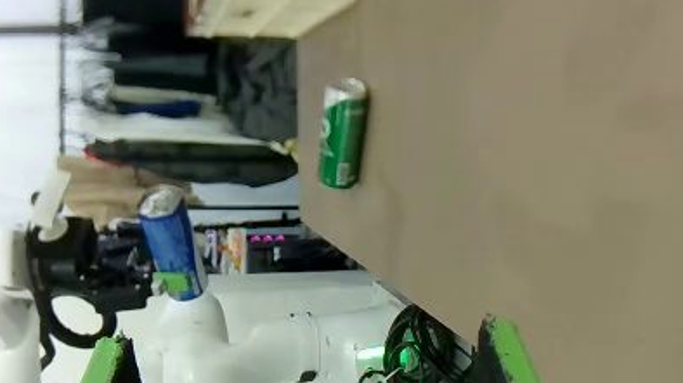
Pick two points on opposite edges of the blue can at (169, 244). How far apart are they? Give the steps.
Real size ≈ 4.7 cm
Edges: (152, 250), (194, 237)
Apparent size = √((194 − 152)² + (250 − 237)²) = 44 px
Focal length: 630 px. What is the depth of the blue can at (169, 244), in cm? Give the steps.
Distance = focal length × real size / apparent size = 630 × 4.7 / 44 = 67.3 cm
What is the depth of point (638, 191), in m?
0.306
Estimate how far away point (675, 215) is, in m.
0.277
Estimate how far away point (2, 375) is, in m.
0.753
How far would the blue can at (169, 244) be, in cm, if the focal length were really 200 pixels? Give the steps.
Distance = focal length × real size / apparent size = 200 × 4.7 / 44 = 21.4 cm
